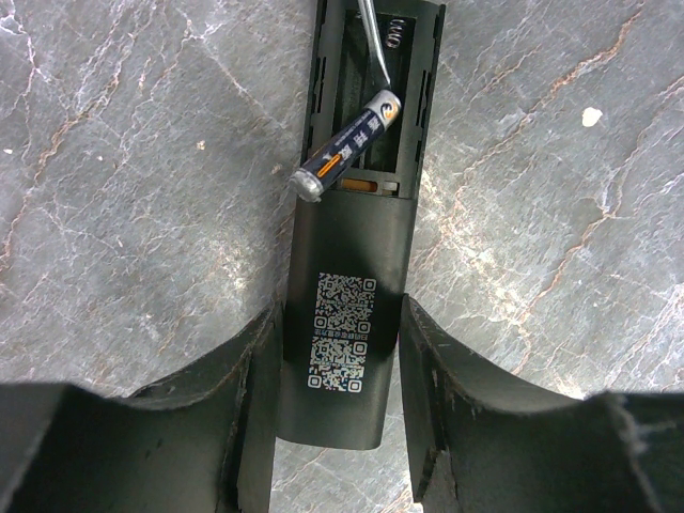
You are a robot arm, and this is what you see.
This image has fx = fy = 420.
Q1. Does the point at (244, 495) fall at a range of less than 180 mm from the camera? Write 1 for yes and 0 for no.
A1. 1

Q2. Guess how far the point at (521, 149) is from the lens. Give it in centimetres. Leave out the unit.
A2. 14.7

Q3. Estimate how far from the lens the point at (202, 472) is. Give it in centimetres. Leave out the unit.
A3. 6.3

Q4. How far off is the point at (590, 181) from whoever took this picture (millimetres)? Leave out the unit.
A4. 151

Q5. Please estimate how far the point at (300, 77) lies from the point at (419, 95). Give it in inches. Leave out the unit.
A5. 1.6

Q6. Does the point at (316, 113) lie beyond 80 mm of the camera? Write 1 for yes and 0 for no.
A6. 1

